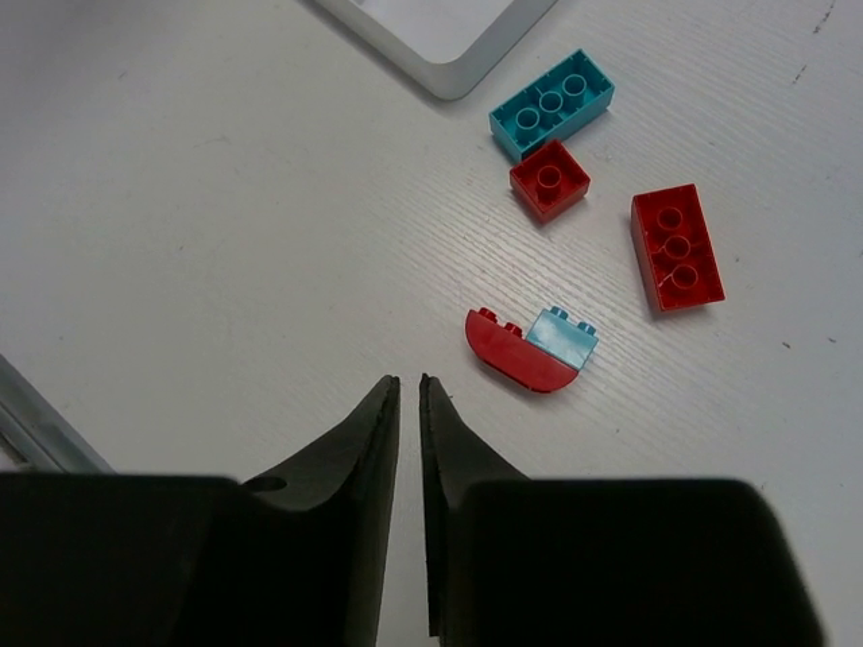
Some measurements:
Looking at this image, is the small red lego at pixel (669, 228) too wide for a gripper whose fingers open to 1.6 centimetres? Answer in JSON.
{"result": true}

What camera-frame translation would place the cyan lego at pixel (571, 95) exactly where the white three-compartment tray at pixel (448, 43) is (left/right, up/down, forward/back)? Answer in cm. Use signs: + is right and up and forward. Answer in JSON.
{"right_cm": -6.7, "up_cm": 5.1, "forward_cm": 4.0}

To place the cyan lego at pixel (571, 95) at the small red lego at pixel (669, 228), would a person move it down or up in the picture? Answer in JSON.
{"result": "down"}

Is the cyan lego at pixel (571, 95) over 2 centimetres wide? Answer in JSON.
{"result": true}

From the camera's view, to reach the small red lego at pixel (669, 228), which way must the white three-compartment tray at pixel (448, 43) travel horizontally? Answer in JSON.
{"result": "right"}

